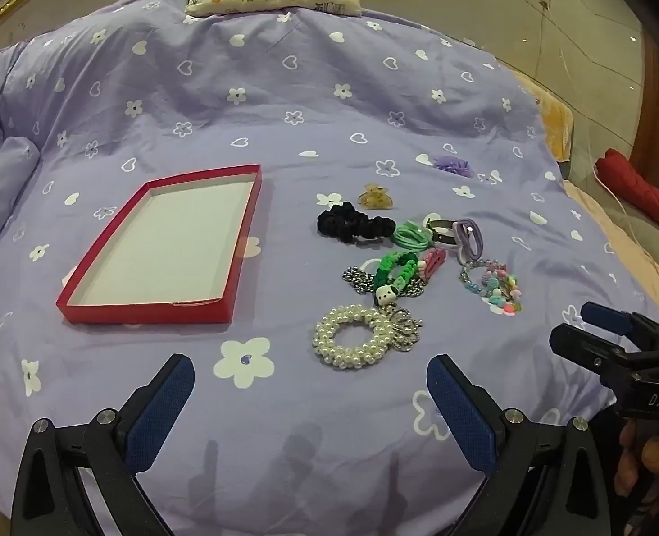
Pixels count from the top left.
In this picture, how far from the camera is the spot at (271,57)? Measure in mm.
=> 501mm
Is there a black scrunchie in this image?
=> yes
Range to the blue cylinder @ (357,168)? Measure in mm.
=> I can't see the blue cylinder here.
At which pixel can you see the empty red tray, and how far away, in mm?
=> (143,309), 197mm
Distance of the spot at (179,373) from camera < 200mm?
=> yes
